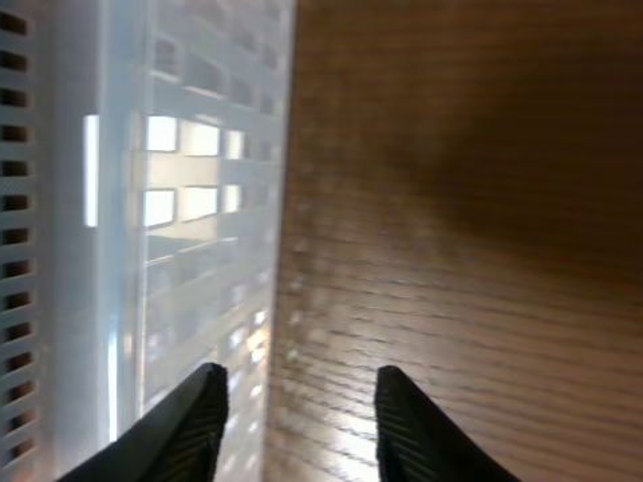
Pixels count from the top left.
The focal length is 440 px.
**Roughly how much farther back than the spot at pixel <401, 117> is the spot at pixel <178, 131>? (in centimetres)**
2.2 cm.

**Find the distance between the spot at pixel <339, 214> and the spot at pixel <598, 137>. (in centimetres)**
7.8 cm.

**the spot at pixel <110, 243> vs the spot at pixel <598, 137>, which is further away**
The spot at pixel <110, 243>.

